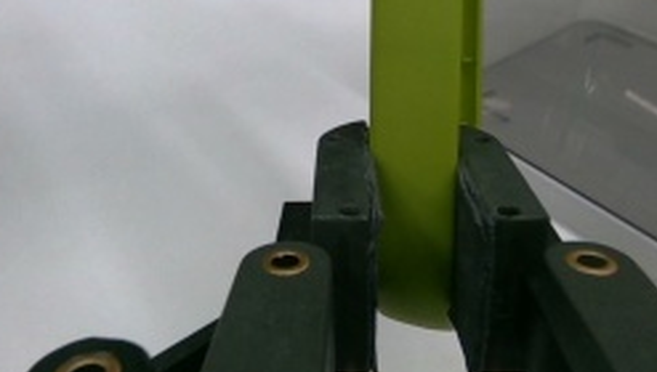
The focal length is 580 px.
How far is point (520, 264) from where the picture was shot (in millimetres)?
73

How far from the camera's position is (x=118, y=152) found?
259 millimetres

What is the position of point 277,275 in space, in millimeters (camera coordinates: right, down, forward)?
(-6, 10, 66)

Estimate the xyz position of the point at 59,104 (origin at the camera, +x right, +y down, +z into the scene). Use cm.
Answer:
(-13.1, -4.0, 28.5)

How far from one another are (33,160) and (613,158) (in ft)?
0.838

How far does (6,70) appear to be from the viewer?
0.309 metres

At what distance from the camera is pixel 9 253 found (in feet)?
0.705

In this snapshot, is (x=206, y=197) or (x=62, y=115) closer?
(x=206, y=197)

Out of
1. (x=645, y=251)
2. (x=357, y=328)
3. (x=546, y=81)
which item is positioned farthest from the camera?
(x=546, y=81)

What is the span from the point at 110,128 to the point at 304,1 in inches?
6.57

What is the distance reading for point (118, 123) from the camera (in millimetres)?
274

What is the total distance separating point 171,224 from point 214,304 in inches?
1.67

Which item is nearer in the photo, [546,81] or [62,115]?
[62,115]

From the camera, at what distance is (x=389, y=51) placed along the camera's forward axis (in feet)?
0.239

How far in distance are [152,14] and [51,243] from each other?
0.191 metres

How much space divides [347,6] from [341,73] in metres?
0.085

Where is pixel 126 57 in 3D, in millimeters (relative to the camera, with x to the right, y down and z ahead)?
(-112, -72, 321)

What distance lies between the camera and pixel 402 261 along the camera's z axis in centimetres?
9.0

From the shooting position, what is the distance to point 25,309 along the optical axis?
0.197 m

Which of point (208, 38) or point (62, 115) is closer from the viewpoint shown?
point (62, 115)

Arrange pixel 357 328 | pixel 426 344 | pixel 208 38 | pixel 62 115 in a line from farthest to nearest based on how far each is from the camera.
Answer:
pixel 208 38 > pixel 62 115 > pixel 426 344 > pixel 357 328

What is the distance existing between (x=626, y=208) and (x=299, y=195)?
0.132 metres

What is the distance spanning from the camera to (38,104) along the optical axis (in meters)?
0.284
